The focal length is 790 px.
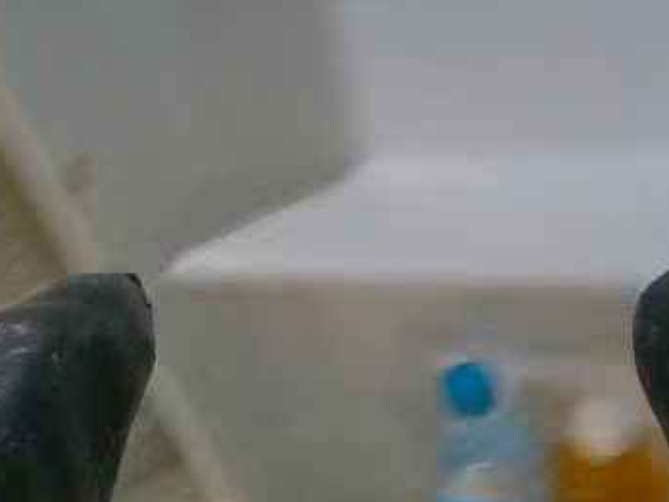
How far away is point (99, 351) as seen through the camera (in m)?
0.084

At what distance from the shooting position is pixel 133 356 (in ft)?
0.316

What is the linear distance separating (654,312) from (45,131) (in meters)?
0.286

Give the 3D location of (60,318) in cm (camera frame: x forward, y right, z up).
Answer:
(8.1, -2.8, -0.7)

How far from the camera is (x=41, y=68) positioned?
31.9cm

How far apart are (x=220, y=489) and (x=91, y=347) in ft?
1.230

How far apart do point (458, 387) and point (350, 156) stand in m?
0.141

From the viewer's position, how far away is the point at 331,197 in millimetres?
365

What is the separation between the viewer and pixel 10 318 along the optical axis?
0.265ft

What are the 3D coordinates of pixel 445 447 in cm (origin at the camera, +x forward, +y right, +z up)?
(45.2, 6.4, -11.4)

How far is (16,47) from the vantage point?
0.311 meters

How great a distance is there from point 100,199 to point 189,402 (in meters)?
0.116

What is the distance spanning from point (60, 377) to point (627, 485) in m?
0.387

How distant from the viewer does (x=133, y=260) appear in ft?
1.193

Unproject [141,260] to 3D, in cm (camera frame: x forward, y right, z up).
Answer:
(36.6, -9.0, -0.5)

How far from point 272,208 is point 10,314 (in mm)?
296

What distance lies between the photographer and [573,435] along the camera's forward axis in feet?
1.348

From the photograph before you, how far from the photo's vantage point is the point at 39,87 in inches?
12.64
